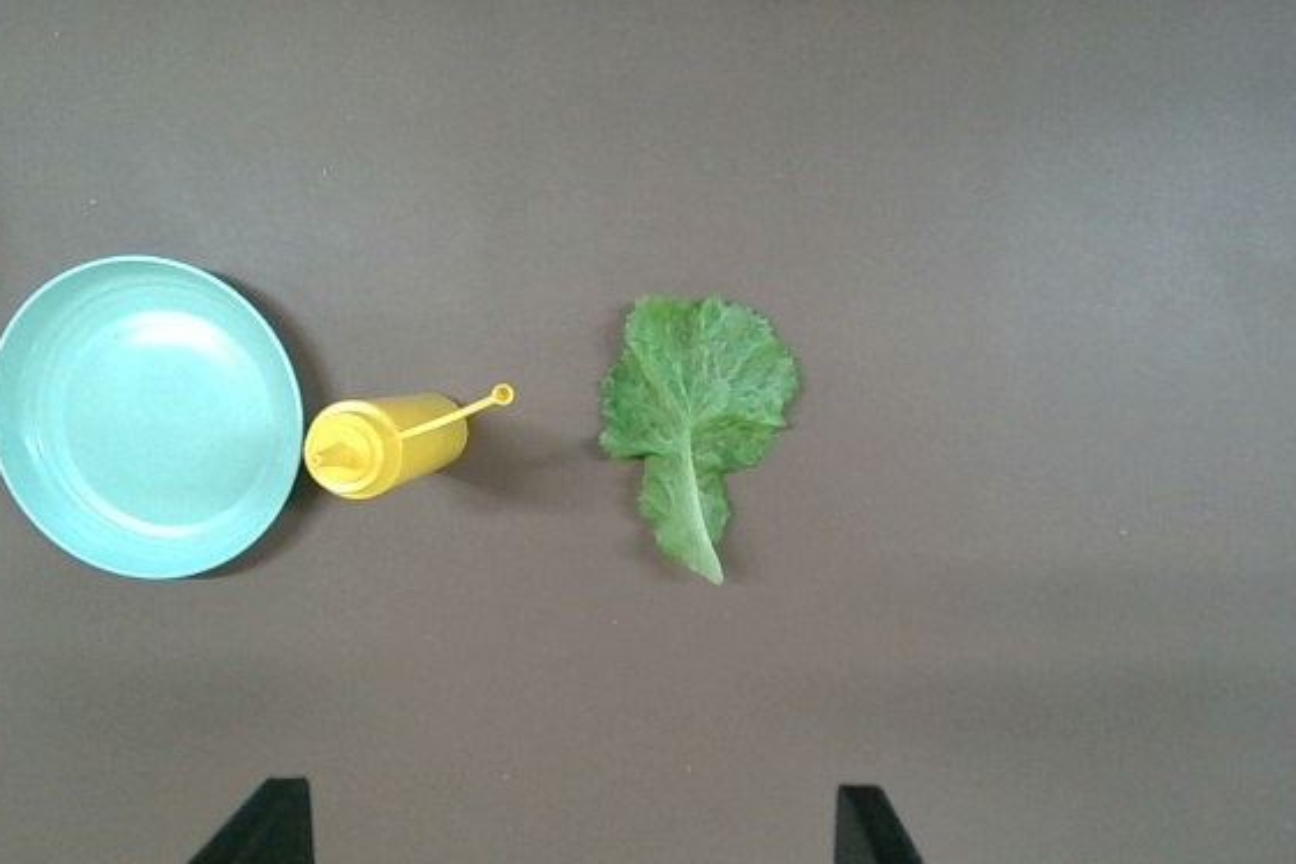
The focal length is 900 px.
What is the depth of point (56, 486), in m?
0.56
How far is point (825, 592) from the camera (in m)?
0.57
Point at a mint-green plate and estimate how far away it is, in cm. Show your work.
Pixel: (144, 396)
Edge pixels: (144, 257), (144, 576)
Size in pixels = 576 − 257 = 319 px
True size ≈ 19.8 cm
Depth = focal length × true size ÷ size in pixels = 900 × 19.8 ÷ 319 = 55.9 cm
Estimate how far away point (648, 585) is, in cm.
57.3
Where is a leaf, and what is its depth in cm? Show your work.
Pixel: (698, 389)
Edge pixels: (646, 515), (734, 304)
Size in pixels = √((734 − 646)² + (515 − 304)²) = 229 px
True size ≈ 13.8 cm
Depth = focal length × true size ÷ size in pixels = 900 × 13.8 ÷ 229 = 54.2 cm
